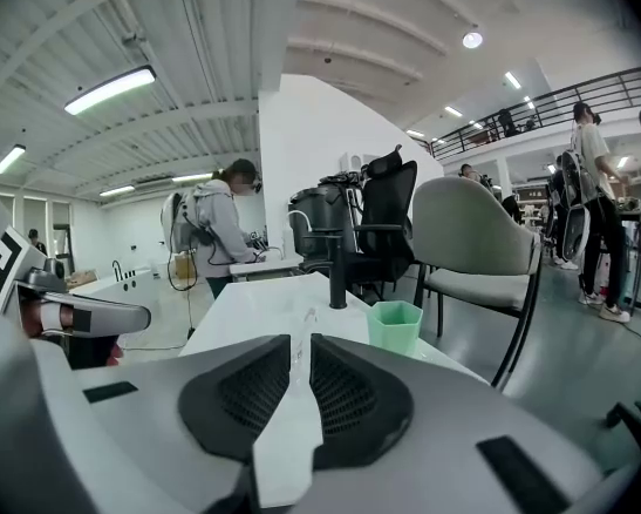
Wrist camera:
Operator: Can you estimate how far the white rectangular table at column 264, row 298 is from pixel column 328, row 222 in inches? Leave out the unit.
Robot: 41
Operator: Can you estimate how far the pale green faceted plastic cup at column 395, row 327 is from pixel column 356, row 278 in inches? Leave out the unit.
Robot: 26
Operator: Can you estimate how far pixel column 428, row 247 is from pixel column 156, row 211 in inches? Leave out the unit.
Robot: 233
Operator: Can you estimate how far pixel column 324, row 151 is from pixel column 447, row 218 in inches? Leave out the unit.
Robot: 104
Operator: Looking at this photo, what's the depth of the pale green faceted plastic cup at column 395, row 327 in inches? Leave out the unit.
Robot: 7
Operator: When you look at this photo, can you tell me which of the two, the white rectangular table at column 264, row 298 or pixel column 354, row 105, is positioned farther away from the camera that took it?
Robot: pixel column 354, row 105
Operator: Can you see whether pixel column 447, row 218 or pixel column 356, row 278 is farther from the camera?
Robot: pixel column 356, row 278
